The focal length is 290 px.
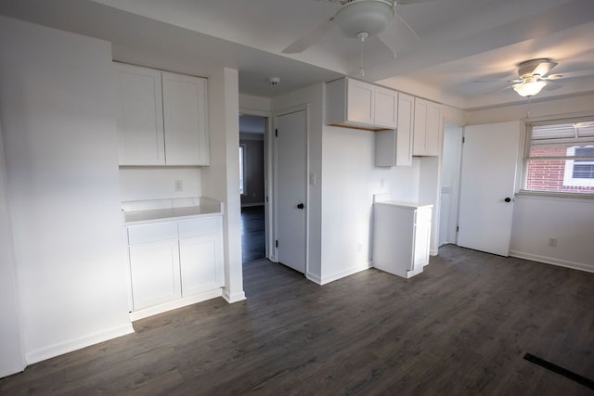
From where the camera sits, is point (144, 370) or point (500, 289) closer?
point (144, 370)

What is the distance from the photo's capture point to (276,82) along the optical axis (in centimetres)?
304

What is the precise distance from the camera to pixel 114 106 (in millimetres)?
2230

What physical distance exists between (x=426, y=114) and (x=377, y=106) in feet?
3.60

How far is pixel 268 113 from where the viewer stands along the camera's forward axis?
155 inches

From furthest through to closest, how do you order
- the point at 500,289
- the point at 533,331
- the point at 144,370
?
1. the point at 500,289
2. the point at 533,331
3. the point at 144,370

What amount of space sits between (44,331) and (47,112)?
5.13 feet

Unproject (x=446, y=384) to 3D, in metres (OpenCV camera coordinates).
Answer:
(0.97, 1.21, 1.87)

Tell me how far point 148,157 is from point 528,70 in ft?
12.7

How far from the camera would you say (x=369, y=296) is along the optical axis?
309cm

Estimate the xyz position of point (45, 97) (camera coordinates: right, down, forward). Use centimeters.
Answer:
(-173, -69, 199)

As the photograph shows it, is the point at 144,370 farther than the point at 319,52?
No

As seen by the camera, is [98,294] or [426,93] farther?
[426,93]

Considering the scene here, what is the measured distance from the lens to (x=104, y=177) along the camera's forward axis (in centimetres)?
222

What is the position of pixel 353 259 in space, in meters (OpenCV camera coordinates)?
(0.72, 0.79, 3.72)

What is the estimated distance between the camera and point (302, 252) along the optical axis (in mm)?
3682

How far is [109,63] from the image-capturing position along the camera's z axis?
2.18m

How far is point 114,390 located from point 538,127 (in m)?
5.75

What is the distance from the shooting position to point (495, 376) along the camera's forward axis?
194 centimetres

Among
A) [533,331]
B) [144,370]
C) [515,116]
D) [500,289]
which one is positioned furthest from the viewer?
[515,116]

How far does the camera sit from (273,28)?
2.27 meters

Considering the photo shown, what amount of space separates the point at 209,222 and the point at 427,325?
223 cm

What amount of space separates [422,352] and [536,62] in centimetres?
296
